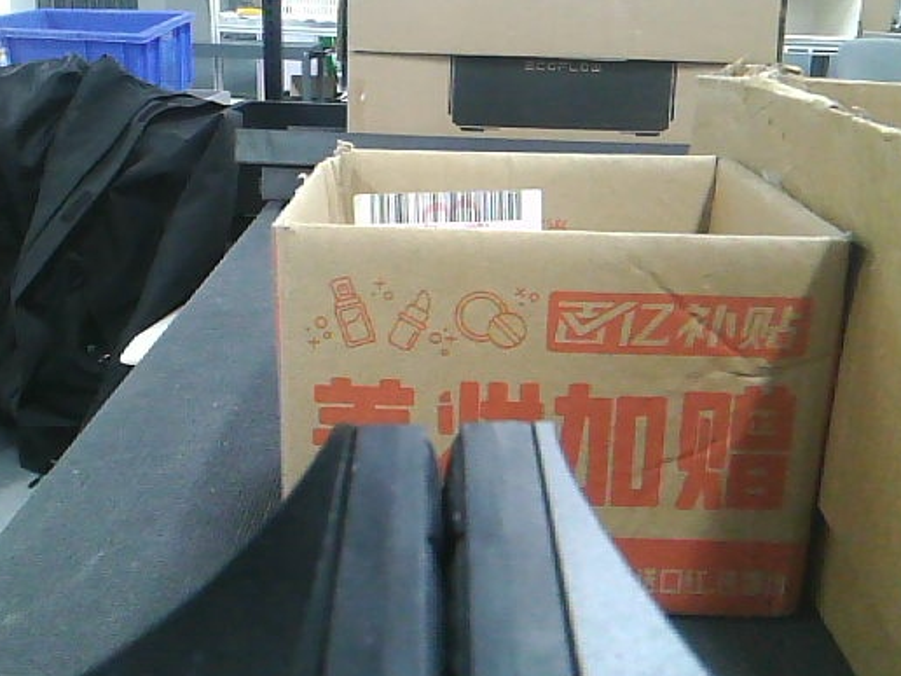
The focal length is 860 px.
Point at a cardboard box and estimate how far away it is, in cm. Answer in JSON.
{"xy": [662, 324], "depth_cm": 30.6}
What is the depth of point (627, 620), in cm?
6.8
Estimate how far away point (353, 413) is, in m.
0.326
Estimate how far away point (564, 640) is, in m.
0.066
